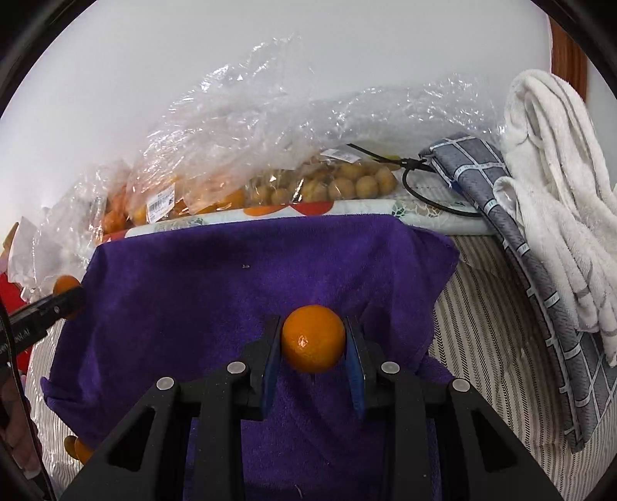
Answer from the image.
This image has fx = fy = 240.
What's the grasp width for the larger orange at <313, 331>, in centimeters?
Roughly 2.8 cm
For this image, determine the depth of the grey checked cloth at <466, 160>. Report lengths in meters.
Roughly 0.168 m
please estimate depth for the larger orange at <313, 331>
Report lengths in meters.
Roughly 0.098 m
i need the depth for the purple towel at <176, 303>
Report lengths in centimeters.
Roughly 18.1 cm
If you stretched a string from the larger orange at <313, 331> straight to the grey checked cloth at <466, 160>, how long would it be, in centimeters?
Roughly 19.6 cm
